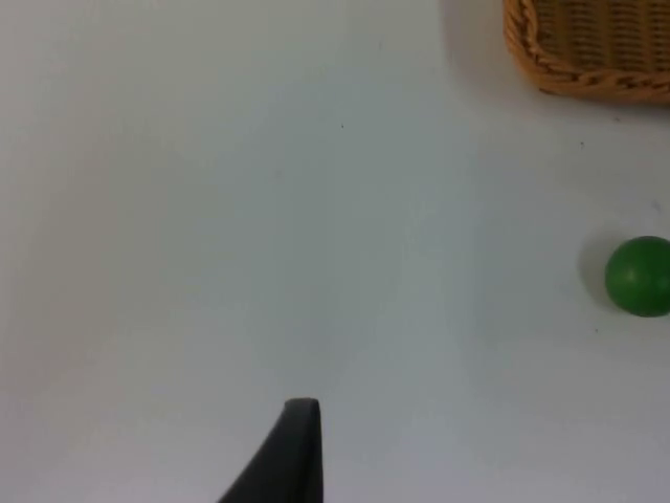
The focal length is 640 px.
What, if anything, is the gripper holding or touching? The gripper does not appear to be holding or touching any object.
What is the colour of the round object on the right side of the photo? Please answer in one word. Green
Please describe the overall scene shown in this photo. The photo shows a plain, pale surface with a green ball near the right edge and part of a brown woven basket in the upper right corner. A dark, pointed shape, which appears to be part of the gripper, extends into view from the bottom edge. The rest of the surface is largely empty, apart from a few small dark specks.
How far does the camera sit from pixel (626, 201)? 39.3 centimeters
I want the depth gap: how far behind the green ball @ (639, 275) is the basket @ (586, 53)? 5.6 centimeters
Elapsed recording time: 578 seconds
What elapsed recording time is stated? The stated elapsed recording time is 578 seconds.
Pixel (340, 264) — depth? 36.8 centimeters
